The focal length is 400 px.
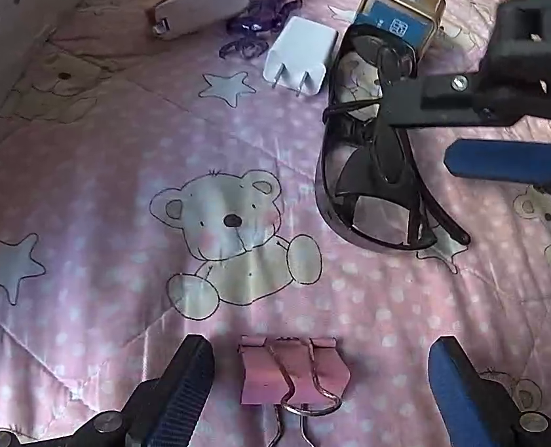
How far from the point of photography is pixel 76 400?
10.6cm

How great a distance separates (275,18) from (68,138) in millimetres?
135

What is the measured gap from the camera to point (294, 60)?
0.192 meters

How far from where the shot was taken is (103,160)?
0.512 ft

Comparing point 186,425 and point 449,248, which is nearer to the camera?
point 186,425

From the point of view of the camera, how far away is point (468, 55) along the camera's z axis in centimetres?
26.7

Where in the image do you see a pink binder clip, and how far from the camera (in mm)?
(291, 372), 118 mm

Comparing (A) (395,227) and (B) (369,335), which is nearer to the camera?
(B) (369,335)

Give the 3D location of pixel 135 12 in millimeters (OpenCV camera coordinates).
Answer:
(-92, -134, 222)

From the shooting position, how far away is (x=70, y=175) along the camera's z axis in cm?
15.0

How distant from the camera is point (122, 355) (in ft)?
0.382

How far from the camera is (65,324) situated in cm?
11.8

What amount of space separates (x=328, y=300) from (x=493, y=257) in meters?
0.084

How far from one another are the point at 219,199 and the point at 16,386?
0.102 meters

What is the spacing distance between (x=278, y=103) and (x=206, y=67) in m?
0.046

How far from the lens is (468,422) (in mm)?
79

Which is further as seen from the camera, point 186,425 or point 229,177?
point 229,177

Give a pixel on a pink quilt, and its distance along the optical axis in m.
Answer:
(111, 265), 0.132 m

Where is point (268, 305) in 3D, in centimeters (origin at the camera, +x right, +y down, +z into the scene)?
(-0.2, 2.8, 13.6)
